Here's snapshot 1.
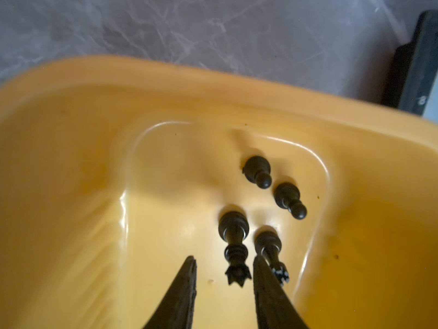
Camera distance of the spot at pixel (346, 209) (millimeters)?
107 millimeters

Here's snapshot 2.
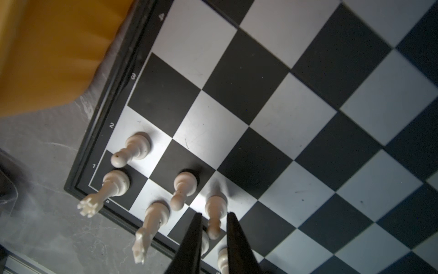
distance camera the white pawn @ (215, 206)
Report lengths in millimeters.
101 millimeters

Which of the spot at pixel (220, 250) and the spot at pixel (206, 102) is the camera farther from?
The spot at pixel (220, 250)

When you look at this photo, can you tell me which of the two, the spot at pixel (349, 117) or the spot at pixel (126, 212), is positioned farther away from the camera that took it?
The spot at pixel (126, 212)

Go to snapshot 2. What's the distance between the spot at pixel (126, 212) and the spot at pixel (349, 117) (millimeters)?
167 millimeters

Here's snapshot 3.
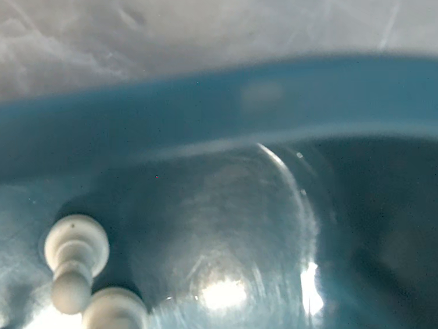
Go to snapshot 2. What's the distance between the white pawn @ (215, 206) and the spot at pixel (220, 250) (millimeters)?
47 millimeters

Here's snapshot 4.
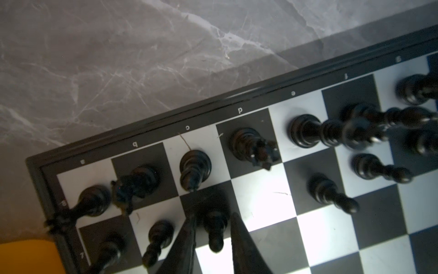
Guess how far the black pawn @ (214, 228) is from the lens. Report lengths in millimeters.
89 millimeters

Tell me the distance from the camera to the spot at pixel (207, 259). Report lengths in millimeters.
104 millimeters

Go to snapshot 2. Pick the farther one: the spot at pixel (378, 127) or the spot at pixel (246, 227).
The spot at pixel (246, 227)

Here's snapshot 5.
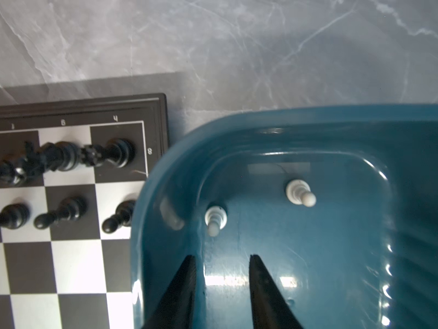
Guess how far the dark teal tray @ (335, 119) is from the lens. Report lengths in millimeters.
65 millimeters

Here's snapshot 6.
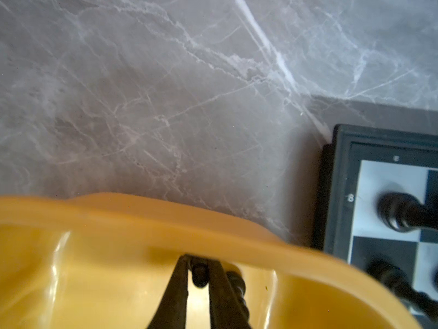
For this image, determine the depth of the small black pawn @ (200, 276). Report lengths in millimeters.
89 millimeters

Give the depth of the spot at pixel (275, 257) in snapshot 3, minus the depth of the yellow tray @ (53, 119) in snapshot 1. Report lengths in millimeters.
54 millimeters

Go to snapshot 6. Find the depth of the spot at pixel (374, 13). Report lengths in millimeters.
120 millimeters

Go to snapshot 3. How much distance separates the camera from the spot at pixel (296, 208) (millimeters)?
107 millimeters

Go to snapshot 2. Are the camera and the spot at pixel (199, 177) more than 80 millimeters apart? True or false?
True

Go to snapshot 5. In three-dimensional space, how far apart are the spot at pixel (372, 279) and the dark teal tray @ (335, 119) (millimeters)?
133 millimeters

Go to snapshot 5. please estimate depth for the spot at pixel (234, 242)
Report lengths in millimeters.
137 millimeters

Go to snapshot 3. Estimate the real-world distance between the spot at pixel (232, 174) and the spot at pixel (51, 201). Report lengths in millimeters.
45 millimeters

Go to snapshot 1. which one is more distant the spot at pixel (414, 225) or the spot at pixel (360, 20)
The spot at pixel (360, 20)

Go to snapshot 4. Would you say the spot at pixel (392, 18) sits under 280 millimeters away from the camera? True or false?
True

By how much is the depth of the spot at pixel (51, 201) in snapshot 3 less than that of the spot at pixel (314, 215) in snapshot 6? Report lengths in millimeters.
30 millimeters

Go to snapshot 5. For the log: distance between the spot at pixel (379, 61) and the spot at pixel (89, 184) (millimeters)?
209 millimeters

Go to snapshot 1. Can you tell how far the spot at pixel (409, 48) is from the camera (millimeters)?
80 millimeters

